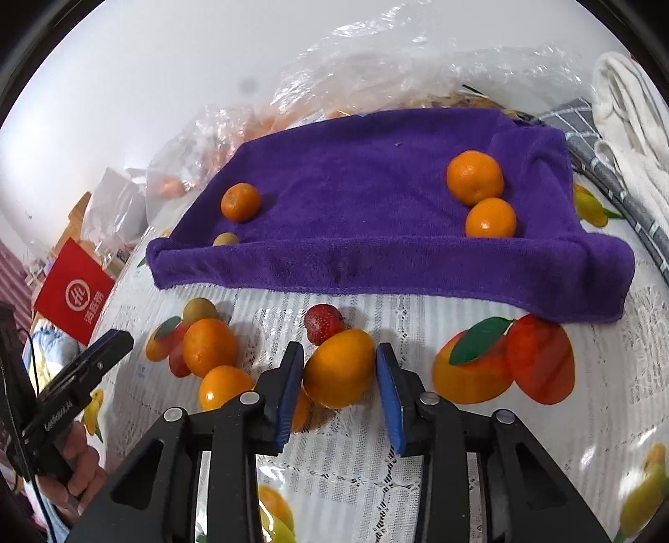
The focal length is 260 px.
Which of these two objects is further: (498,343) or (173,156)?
(173,156)

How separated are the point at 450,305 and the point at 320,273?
3.13 inches

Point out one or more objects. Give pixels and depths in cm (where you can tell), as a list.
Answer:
- lace tablecloth [475, 480]
- small red fruit [323, 324]: 13.4 cm
- oval orange fruit [340, 373]: 10.1 cm
- purple towel [356, 196]: 21.0 cm

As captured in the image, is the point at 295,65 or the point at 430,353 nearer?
the point at 430,353

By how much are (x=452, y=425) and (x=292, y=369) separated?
62mm

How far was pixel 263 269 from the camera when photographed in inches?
6.60

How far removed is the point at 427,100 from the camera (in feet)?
0.731

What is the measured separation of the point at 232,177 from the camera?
277mm

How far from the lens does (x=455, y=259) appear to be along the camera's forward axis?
12.1 cm

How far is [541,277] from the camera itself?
0.338 ft

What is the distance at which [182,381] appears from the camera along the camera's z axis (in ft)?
0.525

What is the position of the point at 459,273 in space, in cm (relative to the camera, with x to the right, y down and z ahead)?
(6.4, -0.5, 12.6)

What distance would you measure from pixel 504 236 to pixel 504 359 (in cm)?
6.9

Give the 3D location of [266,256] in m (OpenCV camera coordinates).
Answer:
(-0.046, -0.017, 0.158)

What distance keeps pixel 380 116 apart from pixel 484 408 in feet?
0.941

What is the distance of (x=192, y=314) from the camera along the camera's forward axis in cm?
16.5

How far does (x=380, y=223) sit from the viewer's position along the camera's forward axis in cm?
18.4
